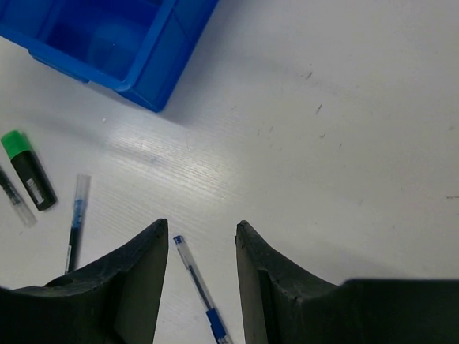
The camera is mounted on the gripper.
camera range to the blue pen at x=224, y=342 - 0.320 m
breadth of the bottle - 0.027 m
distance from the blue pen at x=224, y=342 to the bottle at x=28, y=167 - 0.303 m
